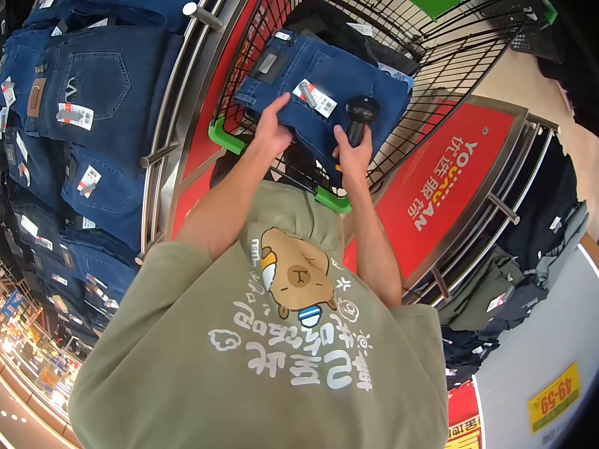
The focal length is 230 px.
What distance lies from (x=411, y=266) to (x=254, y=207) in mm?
603

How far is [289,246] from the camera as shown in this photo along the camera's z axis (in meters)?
0.325

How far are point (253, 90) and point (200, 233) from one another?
29.7cm

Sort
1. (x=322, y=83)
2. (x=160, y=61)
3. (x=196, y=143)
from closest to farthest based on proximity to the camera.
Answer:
(x=160, y=61), (x=322, y=83), (x=196, y=143)

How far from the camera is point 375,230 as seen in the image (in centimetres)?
38.7

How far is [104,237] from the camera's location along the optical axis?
0.502 m

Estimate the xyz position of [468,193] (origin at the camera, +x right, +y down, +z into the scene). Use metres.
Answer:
(0.544, -0.095, 0.583)

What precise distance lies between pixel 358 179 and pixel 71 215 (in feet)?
2.677

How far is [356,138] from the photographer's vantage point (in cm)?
40.5

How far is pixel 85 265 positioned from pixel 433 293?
3.624 feet

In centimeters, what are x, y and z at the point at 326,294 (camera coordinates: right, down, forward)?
(3.2, 8.0, 25.6)

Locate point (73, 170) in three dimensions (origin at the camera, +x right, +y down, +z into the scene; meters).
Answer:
(-0.596, -0.149, 0.376)

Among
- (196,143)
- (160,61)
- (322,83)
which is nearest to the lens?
(160,61)

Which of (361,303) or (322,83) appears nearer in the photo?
(361,303)

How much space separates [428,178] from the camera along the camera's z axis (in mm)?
807

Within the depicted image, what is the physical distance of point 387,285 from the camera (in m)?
0.363

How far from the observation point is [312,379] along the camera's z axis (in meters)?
0.172

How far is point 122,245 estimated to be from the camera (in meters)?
0.521

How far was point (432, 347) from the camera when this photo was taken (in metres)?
0.249

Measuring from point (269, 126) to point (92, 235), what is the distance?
62.5 cm

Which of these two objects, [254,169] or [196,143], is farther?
[196,143]

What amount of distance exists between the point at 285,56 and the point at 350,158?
0.261 metres

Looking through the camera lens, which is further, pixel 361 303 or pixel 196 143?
pixel 196 143
